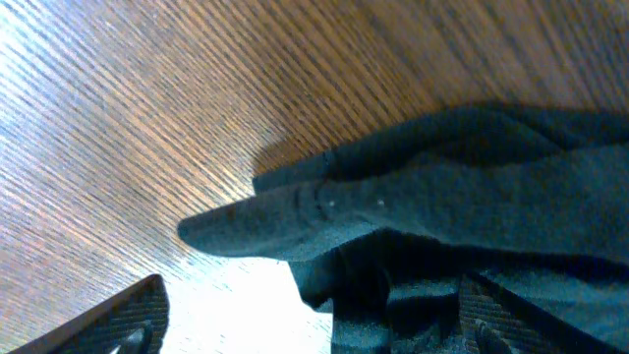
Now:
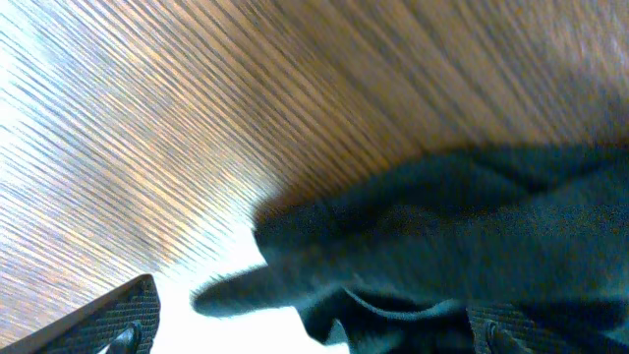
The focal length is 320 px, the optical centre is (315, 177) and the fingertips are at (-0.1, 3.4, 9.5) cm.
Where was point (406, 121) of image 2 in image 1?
[429, 74]
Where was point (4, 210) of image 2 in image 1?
out of view
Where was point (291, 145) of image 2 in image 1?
[301, 92]
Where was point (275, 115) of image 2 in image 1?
[286, 56]
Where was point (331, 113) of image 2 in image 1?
[348, 59]
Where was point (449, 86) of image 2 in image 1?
[480, 34]
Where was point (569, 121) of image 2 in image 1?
[608, 87]
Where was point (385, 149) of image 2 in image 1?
[403, 104]
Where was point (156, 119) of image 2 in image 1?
[156, 53]
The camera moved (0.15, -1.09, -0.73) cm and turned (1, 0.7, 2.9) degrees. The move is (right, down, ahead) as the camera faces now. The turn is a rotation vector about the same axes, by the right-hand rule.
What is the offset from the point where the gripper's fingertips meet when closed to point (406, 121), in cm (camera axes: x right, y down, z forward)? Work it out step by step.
In image 1: (429, 74)
Lens distortion: small
With the camera's turn undone = (429, 74) rotated by (-1, -0.7, -2.9) degrees = (419, 75)
Shift in y = 75 - 121 = -46 px
Pixels from centre = 75 - 177 = -102 px
Depth = (focal length × move down - pixels from centre × move ahead) / shift = (320 × (-1.09) - (-102) × (-0.73)) / (-46) = (-348.8 - 74.46) / (-46) = -423.26 / (-46) = 9.2 cm
Right of the camera = (x - centre x) × depth / focal length = (406 - 315) × 9.2 / 320 = 2.6 cm
Down from the camera = (y - centre y) × depth / focal length = (121 - 177) × 9.2 / 320 = -1.6 cm
Offset = (right, down, depth) - fingertips = (2.6, -1.6, 9.2) - (-0.1, 3.4, 9.5) = (2.7, -5.0, -0.3) cm
Between the fingers? no
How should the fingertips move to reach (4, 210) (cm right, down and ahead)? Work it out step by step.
In image 1: out of view, so can't triangulate
Estimated depth ≈ 8.9 cm
Right of the camera = (x - centre x) × depth / focal length = (4 - 315) × 8.9 / 320 = -8.6 cm
Down from the camera = (y - centre y) × depth / focal length = (210 - 177) × 8.9 / 320 = 0.9 cm
Offset = (right, down, depth) - fingertips = (-8.6, 0.9, 8.9) - (-0.1, 3.4, 9.5) = (-8.5, -2.5, -0.6) cm
Between the fingers? no
